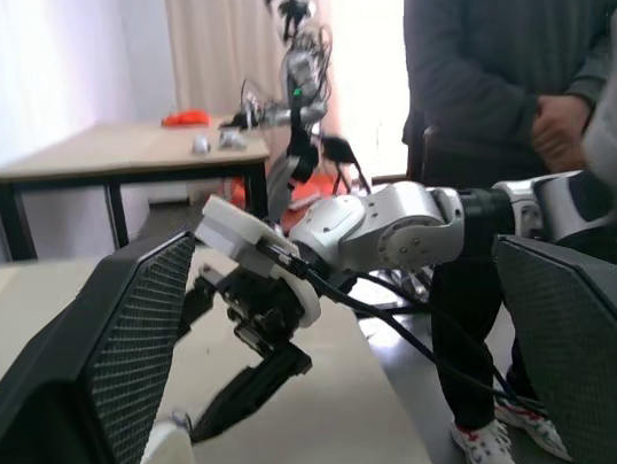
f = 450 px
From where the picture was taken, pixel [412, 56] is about 83 centimeters away.
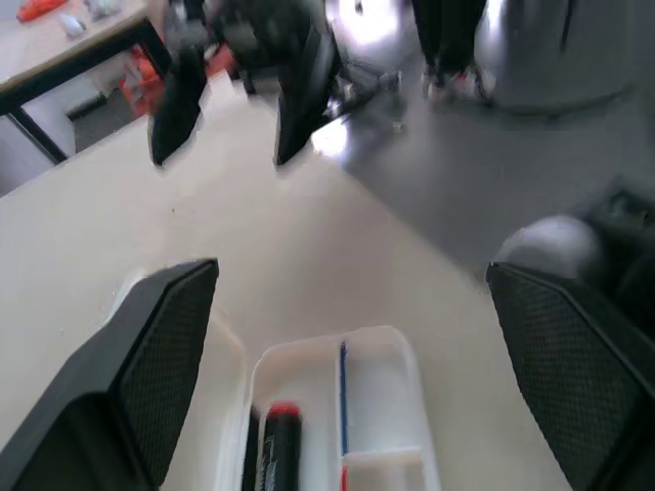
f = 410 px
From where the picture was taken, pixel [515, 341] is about 9 centimeters away.
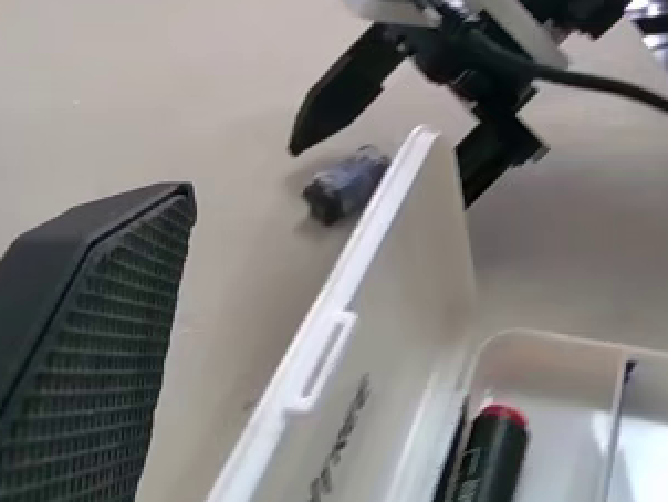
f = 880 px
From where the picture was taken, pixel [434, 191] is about 24 centimeters away.
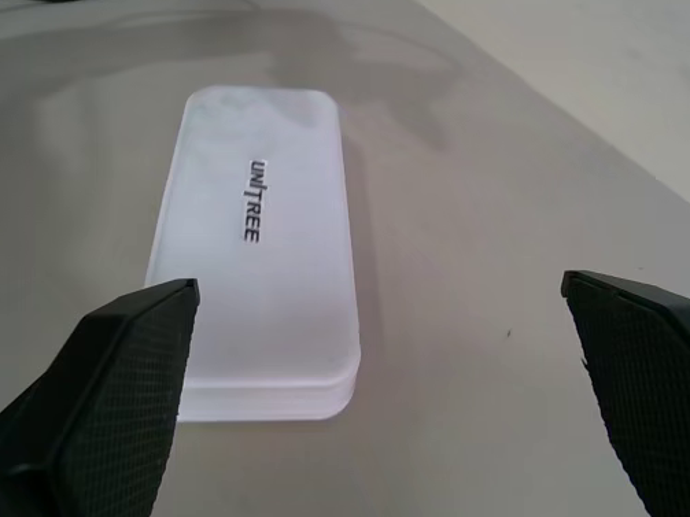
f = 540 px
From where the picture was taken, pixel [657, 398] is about 7 centimeters away.
